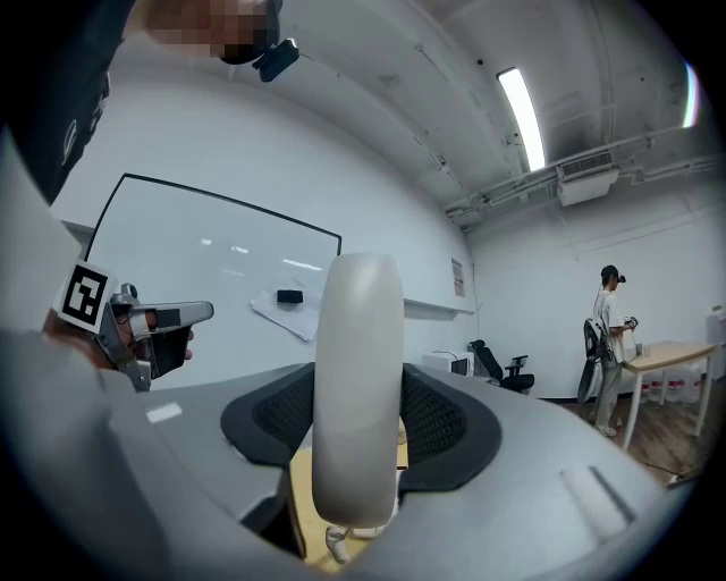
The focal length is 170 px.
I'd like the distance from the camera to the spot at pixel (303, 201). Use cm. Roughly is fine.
Around 104 centimetres.
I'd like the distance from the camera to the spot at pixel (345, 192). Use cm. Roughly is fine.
Around 130 centimetres.
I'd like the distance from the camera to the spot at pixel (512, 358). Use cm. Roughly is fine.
Around 209 centimetres.
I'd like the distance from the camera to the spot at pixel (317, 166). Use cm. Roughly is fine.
Around 116 centimetres.
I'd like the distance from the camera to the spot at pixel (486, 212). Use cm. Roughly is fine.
Around 258 centimetres.
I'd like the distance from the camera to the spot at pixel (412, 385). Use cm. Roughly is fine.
Around 8 centimetres.
